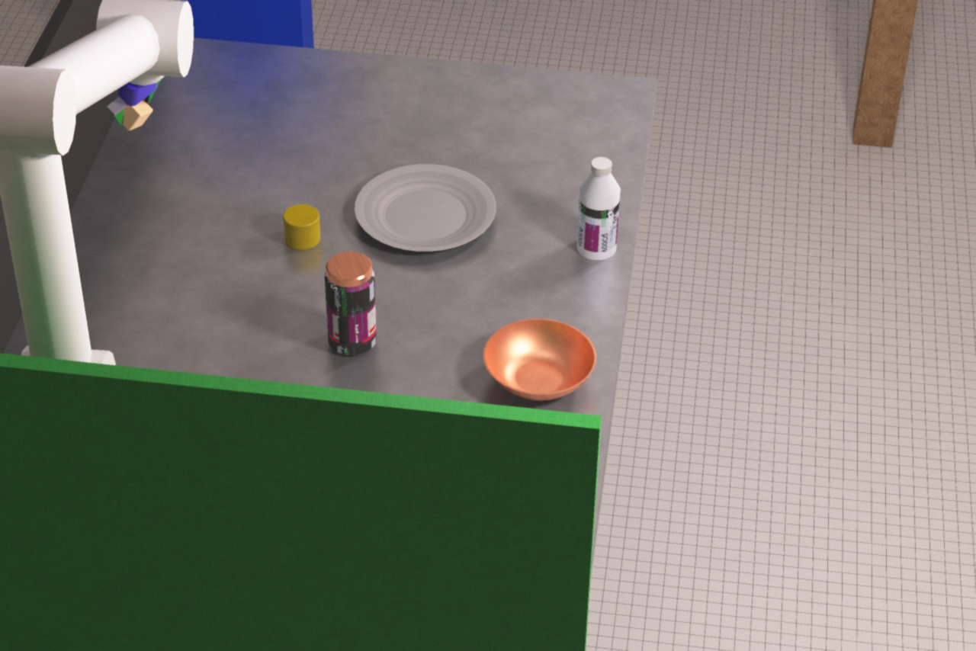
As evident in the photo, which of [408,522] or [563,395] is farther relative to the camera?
[563,395]

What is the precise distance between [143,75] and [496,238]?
69.2 cm

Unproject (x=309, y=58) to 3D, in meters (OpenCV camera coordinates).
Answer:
(-0.304, -0.456, 3.462)

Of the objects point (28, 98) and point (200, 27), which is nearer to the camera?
point (28, 98)

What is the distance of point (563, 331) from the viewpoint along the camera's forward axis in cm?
288.8

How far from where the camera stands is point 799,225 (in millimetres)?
4427

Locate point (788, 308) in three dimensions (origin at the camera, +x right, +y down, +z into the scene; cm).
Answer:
(62.4, -3.6, 421.8)

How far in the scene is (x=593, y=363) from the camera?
282.5cm

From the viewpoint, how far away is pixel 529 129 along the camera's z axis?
3.314 m

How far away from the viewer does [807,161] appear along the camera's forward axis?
15.094 feet

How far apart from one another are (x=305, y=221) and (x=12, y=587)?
85.0 centimetres

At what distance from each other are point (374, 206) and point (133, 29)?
2.335 ft

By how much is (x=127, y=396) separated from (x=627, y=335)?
209.7 cm

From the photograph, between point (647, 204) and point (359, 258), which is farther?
point (647, 204)

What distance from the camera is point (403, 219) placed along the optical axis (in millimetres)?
3126

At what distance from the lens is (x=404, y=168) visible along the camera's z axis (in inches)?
126.01

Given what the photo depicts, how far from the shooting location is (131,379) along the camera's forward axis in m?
2.147

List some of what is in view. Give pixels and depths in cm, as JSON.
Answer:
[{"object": "block", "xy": [136, 115], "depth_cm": 280.5}, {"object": "bottle", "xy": [598, 212], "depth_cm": 300.4}]
